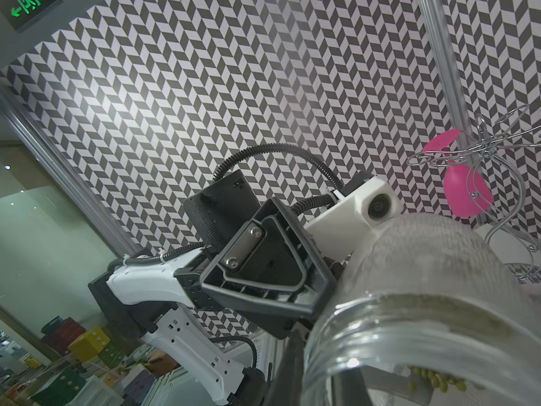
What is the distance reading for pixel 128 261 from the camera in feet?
1.30

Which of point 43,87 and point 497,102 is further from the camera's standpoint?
point 43,87

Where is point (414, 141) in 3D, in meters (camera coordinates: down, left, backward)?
(-0.166, -0.415, -0.603)

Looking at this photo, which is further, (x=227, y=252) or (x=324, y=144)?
(x=324, y=144)

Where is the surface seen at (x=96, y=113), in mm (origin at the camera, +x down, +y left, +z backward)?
(-208, 430, -655)

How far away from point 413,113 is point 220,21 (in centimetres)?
53.8

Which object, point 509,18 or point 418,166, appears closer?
point 509,18

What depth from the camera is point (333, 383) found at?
0.07 meters

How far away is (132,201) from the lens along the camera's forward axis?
713 mm

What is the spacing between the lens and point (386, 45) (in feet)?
1.80

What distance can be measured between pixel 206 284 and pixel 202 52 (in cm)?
61.4

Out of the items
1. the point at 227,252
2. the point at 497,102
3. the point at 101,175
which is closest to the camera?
the point at 227,252

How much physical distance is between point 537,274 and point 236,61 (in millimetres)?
825

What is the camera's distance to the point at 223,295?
0.12m

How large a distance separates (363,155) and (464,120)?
27.9 cm

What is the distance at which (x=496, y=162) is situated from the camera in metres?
0.52

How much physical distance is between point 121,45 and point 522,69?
0.86 m

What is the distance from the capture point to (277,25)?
565 mm

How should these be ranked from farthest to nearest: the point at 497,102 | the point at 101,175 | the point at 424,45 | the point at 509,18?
the point at 101,175
the point at 424,45
the point at 497,102
the point at 509,18

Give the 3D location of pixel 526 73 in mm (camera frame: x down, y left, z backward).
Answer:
(-231, -482, -367)

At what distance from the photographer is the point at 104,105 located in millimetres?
648

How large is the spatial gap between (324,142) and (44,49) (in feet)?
2.25

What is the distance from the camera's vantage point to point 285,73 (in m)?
0.59
